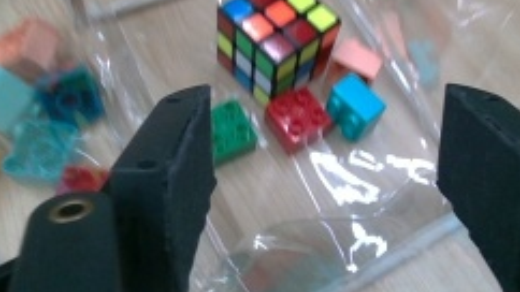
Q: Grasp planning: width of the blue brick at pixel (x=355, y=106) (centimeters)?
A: 3.6
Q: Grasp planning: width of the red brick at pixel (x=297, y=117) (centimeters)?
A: 3.4
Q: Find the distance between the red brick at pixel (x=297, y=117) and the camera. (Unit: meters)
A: 0.294
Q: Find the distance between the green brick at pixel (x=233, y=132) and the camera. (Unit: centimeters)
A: 28.1
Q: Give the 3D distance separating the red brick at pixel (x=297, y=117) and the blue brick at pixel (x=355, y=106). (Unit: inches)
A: 1.4
